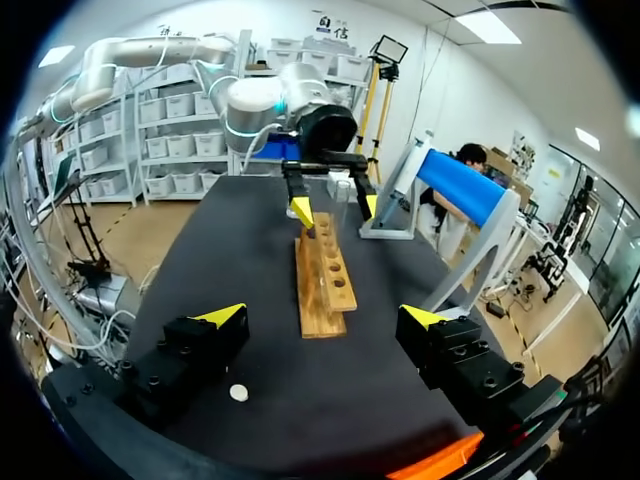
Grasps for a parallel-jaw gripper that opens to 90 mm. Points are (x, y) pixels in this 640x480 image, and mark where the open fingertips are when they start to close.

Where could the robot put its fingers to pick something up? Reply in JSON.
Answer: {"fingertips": [[230, 405], [252, 385]]}

